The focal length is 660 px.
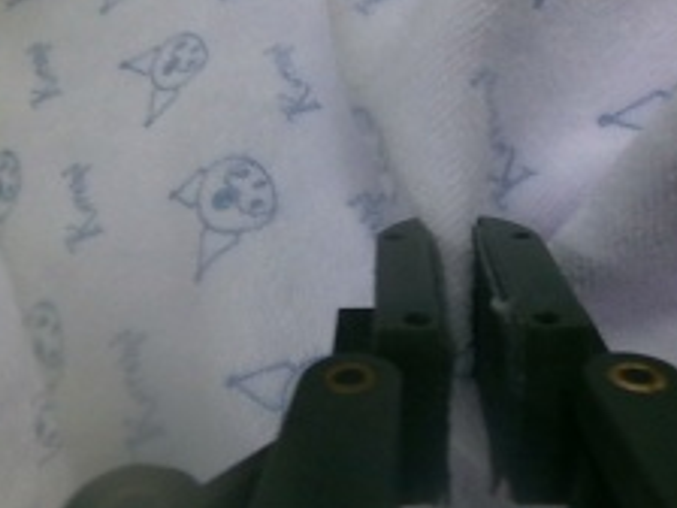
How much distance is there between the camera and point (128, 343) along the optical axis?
16.6 centimetres

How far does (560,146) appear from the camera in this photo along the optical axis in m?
0.13

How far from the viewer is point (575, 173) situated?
0.12 m

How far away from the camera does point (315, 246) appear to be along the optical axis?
15.2 centimetres

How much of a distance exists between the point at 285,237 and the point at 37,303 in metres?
0.07

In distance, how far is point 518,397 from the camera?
0.08 meters

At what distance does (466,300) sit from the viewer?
110mm

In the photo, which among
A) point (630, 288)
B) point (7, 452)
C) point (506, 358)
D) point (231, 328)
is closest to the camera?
point (506, 358)

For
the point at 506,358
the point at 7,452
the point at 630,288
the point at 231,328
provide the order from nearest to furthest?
the point at 506,358 → the point at 630,288 → the point at 231,328 → the point at 7,452

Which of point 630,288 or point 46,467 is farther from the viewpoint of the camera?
point 46,467

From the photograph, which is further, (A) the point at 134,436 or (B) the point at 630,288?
(A) the point at 134,436

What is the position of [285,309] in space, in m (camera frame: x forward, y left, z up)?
(0.146, 0.011, -0.012)

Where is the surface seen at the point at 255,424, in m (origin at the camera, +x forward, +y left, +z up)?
(0.137, 0.017, -0.035)

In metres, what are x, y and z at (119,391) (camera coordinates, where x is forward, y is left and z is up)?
(0.162, 0.052, -0.033)

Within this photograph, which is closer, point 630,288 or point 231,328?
point 630,288

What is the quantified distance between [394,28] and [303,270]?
59 millimetres

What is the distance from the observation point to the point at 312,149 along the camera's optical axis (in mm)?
165

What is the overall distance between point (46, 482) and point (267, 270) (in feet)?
0.32

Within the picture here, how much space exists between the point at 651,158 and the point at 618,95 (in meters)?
0.03

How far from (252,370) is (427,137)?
0.06 m

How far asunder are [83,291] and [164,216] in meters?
0.03

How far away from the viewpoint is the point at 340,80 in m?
0.17

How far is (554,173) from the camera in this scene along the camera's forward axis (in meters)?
0.12
